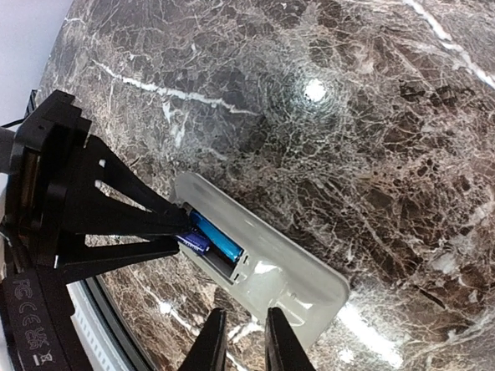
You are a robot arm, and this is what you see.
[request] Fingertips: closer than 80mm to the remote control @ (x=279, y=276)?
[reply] Yes
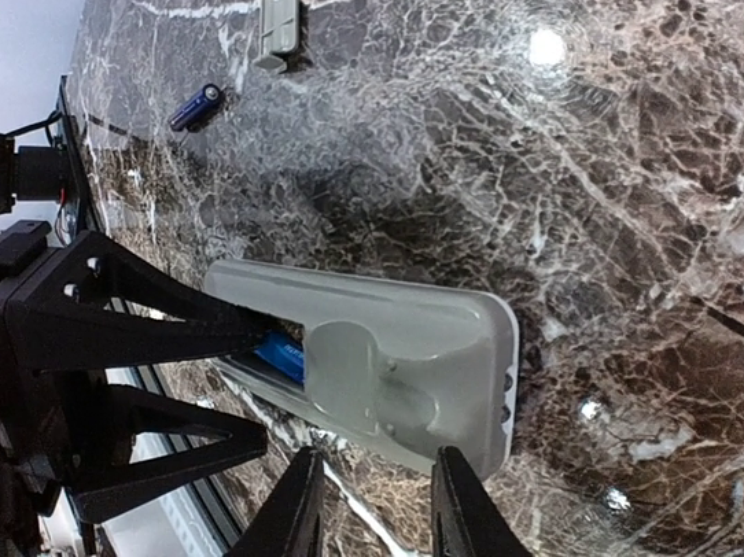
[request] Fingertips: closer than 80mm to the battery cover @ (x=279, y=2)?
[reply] No
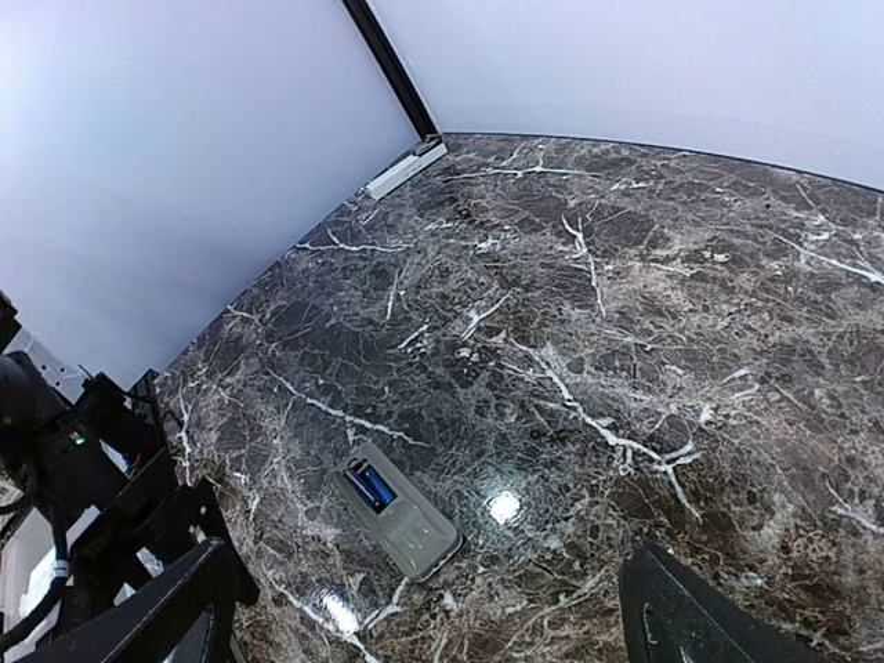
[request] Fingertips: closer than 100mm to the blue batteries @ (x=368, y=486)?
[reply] No
